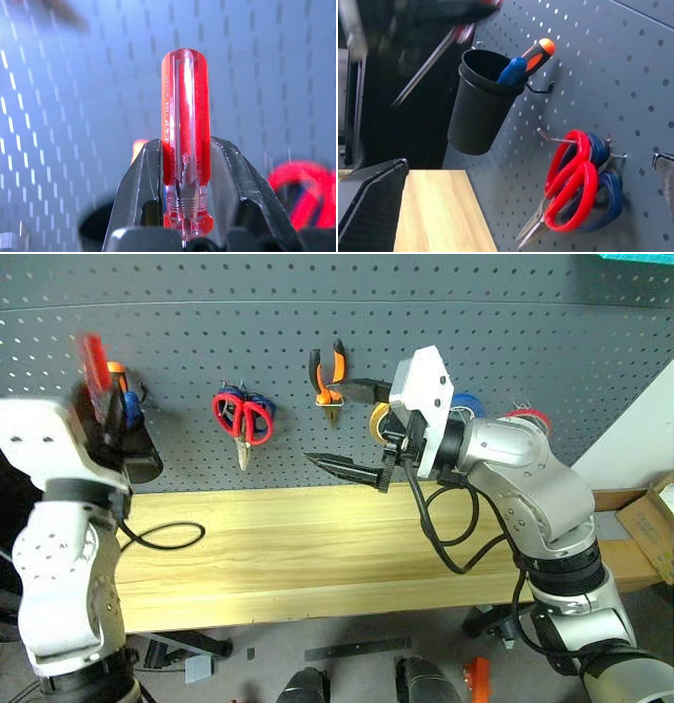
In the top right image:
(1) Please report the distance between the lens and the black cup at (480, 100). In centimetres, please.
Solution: About 41.7 cm from the camera.
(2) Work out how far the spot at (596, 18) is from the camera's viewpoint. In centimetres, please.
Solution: Looks like 36.4 cm.
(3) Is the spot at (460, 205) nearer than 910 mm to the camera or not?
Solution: yes
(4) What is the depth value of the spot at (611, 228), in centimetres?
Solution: 31.0 cm from the camera.
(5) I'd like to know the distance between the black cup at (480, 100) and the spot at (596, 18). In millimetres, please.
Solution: Estimated: 155 mm.
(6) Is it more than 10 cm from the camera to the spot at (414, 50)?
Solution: yes
